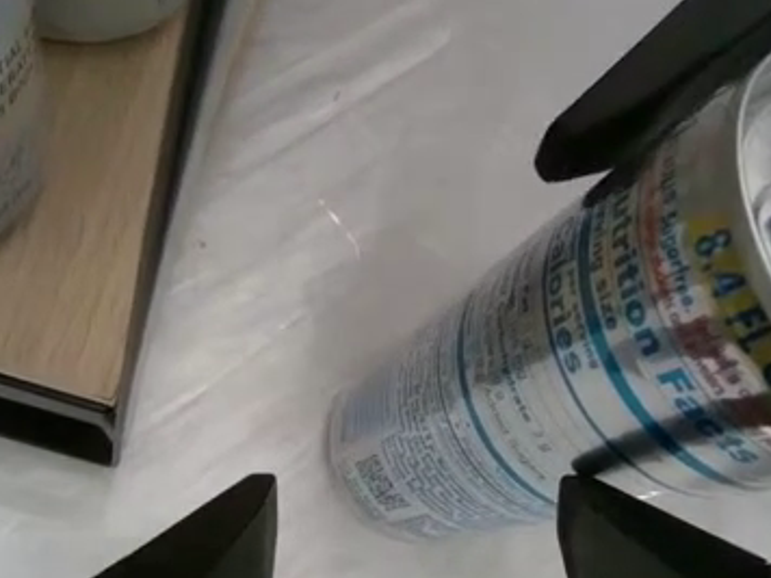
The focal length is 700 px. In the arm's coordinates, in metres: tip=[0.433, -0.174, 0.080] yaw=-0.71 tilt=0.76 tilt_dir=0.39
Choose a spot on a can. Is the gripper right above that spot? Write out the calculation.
Can: pixel (752, 330)
Going straight down, the gripper lands at: (268, 542)
Gap right in the image ≈ 0.019 m
Gap up in the image ≈ 0.015 m
Image right, in the arm's axes = (cos(yaw), sin(yaw)) = (cos(-0.71), sin(-0.71)) = (0.758, -0.652)
Image up, in the arm's axes = (-sin(yaw), cos(yaw)) = (0.652, 0.758)
Move = gap right × image right + gap up × image up = 0.019 × (0.758, -0.652) + 0.015 × (0.652, 0.758) = (0.024, -0.001) m
Goal = tip + move = (0.433, -0.174) + (0.024, -0.001) = (0.457, -0.175) m
Distance to move = √(0.024² + (-0.001)²) = 0.024 m
Lined up (within 0.02 m)? 0.024 ≥ 0.02, so no
